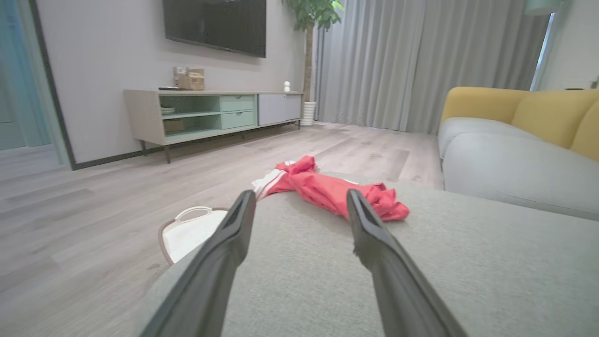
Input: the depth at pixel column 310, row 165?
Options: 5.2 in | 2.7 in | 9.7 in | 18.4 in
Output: 18.4 in
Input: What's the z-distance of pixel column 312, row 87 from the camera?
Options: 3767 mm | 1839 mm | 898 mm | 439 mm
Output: 3767 mm
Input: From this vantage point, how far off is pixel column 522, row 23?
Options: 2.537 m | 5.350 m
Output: 2.537 m
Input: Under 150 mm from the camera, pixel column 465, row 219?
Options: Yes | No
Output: No
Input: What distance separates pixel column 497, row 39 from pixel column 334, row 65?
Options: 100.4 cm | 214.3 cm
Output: 214.3 cm
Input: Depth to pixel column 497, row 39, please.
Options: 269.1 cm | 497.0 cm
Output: 269.1 cm
